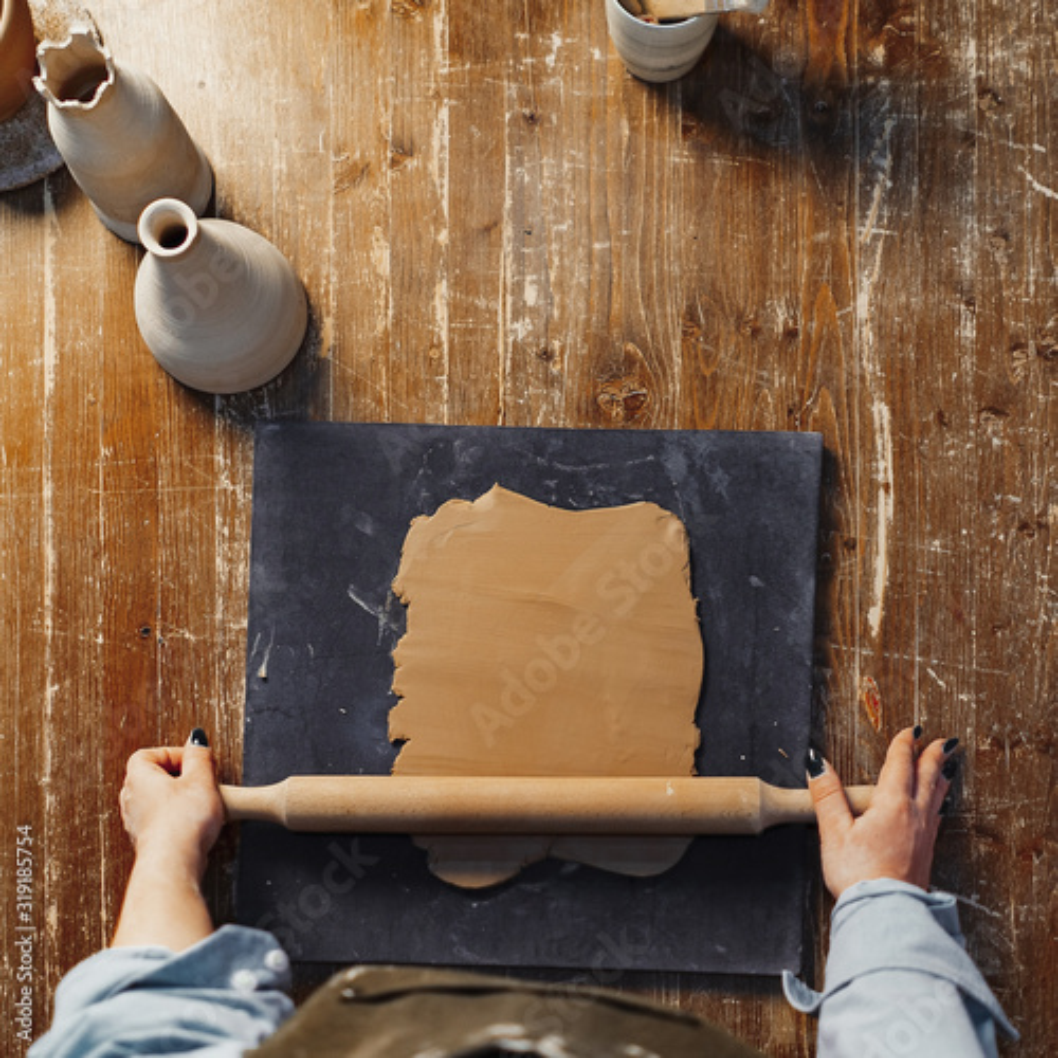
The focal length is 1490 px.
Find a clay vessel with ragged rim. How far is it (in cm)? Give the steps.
Position in the image: (119, 134)
Endpoints: (51, 43), (199, 214)
Apparent size = sqrt((199 - 51)**2 + (214 - 43)**2) = 226 px
Physical size ~ 13.7 cm
Depth = focal length * physical size / apparent size = 1490 * 13.7 / 226 = 90.3 cm
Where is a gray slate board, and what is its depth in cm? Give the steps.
Position in the image: (352, 699)
Endpoints: (250, 661), (805, 724)
Apparent size = sqrt((805 - 250)**2 + (724 - 661)**2) = 559 px
Physical size ~ 36.0 cm
Depth = focal length * physical size / apparent size = 1490 * 36.0 / 559 = 96.0 cm
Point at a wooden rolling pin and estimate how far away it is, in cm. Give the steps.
Position in the image: (525, 807)
Endpoints: (221, 794), (862, 807)
Apparent size = sqrt((862 - 221)**2 + (807 - 794)**2) = 641 px
Physical size ~ 39.4 cm
Depth = focal length * physical size / apparent size = 1490 * 39.4 / 641 = 91.6 cm
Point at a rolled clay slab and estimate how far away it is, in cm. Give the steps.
Position in the image: (546, 663)
Endpoints: (542, 858), (546, 506)
Apparent size = sqrt((546 - 542)**2 + (858 - 506)**2) = 352 px
Physical size ~ 22.4 cm
Depth = focal length * physical size / apparent size = 1490 * 22.4 / 352 = 94.8 cm
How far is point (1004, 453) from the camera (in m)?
0.972
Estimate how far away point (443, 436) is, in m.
0.970
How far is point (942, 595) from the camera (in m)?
0.970
